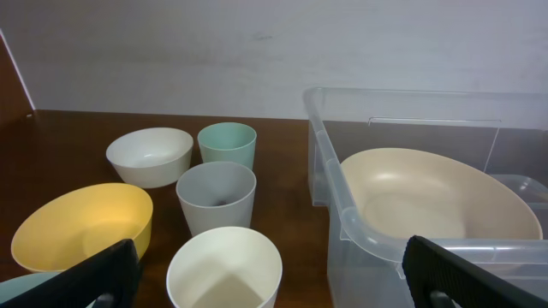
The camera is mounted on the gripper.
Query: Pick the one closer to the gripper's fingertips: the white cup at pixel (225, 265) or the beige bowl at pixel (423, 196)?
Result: the white cup
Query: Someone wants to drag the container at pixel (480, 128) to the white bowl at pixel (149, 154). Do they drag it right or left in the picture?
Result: left
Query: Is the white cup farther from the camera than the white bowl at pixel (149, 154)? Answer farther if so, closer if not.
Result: closer
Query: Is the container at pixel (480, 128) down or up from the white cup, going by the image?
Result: up
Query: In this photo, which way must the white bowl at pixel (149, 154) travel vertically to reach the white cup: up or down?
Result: down
